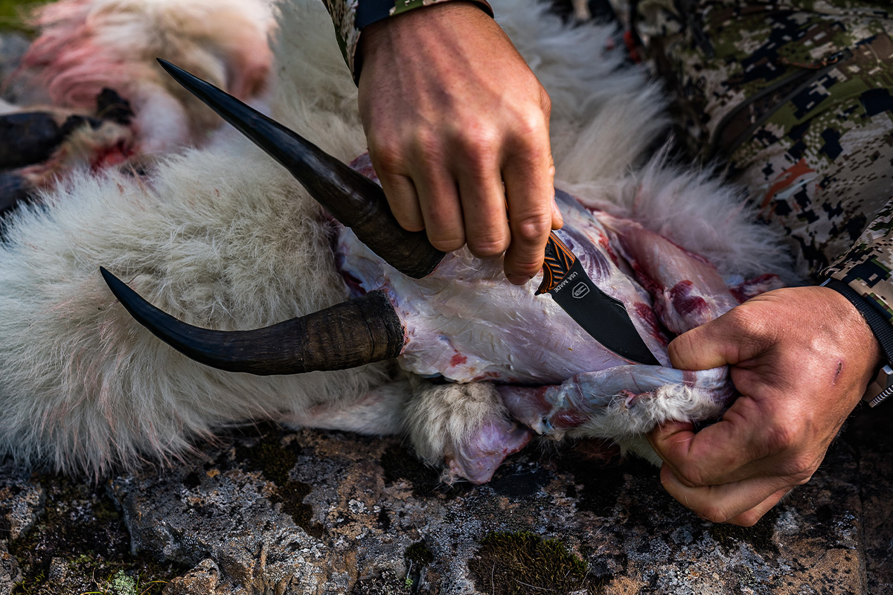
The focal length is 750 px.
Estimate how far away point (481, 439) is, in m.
0.473
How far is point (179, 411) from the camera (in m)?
0.475
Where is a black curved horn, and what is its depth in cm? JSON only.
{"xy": [281, 340], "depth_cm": 39.5}
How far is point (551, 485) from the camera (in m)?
0.481
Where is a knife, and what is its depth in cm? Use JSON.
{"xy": [591, 303], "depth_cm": 44.8}
